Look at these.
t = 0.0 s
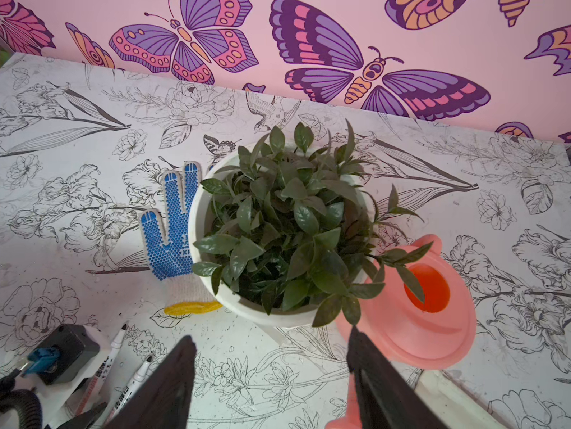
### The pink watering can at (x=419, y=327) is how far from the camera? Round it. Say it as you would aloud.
Eight inches

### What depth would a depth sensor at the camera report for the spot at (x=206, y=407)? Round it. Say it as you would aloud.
Eleven inches

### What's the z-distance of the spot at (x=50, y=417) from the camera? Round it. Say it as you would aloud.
Seven inches

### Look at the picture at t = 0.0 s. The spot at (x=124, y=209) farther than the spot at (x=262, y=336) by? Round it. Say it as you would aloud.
Two inches

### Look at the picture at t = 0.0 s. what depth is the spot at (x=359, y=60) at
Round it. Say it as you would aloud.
Sixteen inches

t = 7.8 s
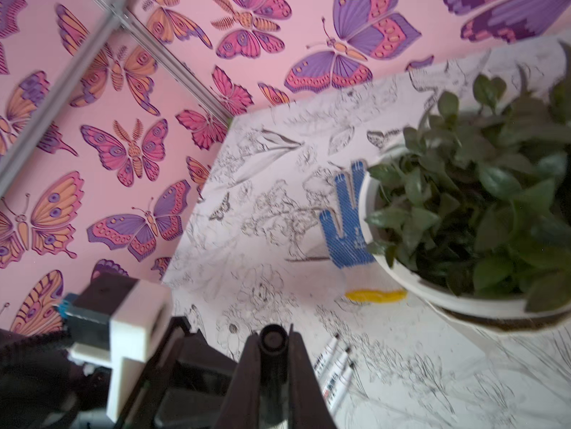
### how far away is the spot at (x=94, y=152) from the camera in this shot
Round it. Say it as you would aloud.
Twenty-three inches

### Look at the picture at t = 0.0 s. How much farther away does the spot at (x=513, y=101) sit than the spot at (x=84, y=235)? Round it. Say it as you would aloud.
Three inches

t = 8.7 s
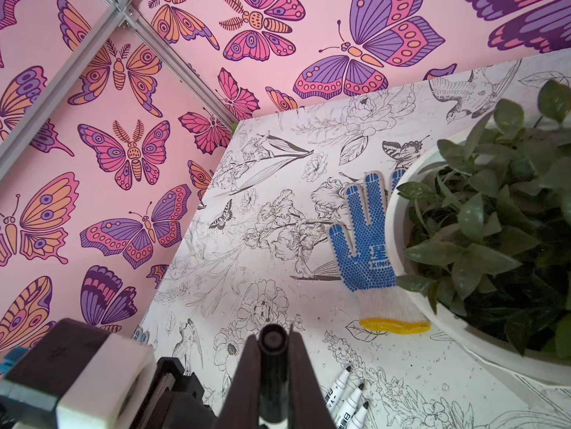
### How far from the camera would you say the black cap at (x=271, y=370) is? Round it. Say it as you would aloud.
Three inches

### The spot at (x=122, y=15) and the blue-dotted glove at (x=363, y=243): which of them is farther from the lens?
The spot at (x=122, y=15)

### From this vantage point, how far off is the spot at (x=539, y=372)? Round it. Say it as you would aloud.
Five inches

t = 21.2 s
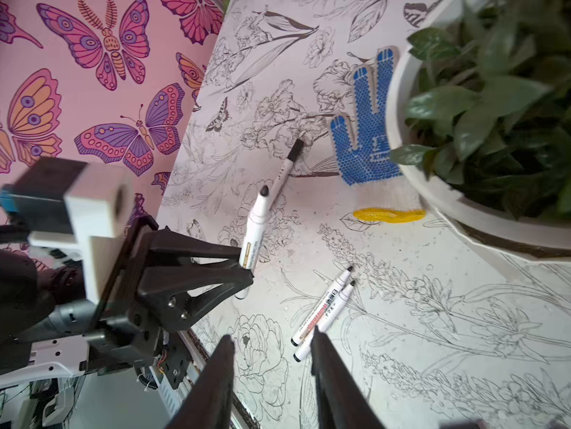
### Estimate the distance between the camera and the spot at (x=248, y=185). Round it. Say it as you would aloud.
Eighteen inches

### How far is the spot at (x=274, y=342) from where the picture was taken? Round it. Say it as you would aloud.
Fourteen inches

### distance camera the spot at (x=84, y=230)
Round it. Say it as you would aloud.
Five inches

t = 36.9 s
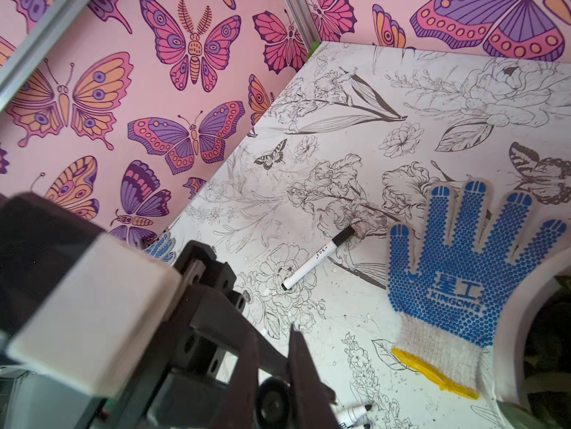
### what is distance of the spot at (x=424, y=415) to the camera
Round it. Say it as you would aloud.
Ten inches

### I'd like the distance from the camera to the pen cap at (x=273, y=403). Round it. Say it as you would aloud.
Three inches

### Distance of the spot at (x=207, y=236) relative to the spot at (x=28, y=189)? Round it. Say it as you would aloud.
Sixteen inches

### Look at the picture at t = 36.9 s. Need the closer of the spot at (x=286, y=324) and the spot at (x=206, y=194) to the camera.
The spot at (x=286, y=324)

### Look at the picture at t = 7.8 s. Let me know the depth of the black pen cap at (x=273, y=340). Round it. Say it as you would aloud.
Four inches

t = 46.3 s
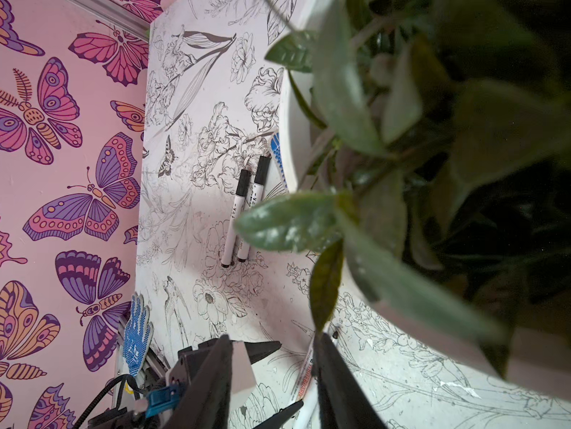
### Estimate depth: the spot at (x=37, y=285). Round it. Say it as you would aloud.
Twenty inches

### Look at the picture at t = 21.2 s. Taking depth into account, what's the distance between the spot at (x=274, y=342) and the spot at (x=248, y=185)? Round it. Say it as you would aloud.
Ten inches

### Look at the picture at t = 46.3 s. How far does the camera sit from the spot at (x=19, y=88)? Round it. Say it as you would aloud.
Eighteen inches

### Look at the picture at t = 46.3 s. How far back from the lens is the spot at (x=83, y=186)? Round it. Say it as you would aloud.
Twenty-two inches

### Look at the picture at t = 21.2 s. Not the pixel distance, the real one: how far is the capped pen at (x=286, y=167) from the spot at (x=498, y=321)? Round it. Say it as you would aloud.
Twelve inches

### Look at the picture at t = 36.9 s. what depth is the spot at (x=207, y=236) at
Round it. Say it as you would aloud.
Twenty-one inches

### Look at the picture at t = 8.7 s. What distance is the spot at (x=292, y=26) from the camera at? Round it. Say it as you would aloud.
Eighteen inches

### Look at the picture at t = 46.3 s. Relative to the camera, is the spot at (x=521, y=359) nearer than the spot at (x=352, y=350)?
Yes

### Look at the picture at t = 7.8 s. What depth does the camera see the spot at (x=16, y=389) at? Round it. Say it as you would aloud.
Six inches

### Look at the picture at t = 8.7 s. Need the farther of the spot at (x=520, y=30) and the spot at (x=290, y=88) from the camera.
The spot at (x=290, y=88)

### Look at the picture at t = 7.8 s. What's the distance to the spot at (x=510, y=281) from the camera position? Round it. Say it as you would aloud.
Six inches

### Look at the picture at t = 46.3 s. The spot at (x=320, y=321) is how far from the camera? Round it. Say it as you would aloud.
Three inches

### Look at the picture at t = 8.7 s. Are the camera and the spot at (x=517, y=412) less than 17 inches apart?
Yes

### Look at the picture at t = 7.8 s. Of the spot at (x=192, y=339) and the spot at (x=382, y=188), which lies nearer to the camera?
The spot at (x=192, y=339)

